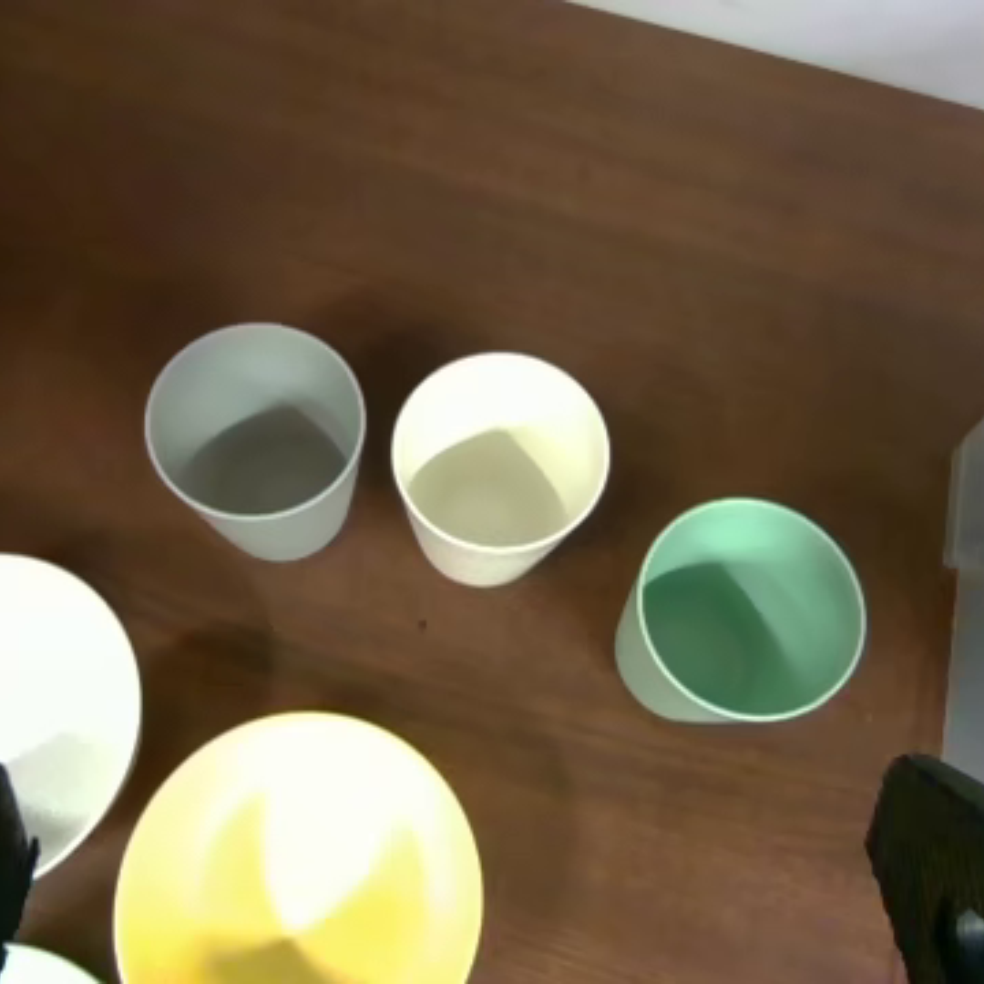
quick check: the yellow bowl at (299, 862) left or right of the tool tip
Left, judging by the image.

